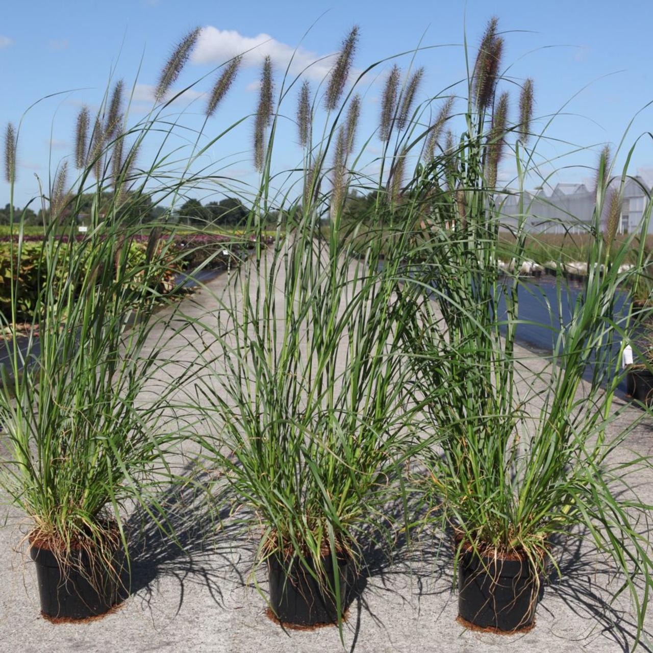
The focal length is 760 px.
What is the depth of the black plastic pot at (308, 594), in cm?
212.7
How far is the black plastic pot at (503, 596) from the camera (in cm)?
213.1
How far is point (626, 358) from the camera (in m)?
4.836
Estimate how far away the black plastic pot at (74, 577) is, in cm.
218.2
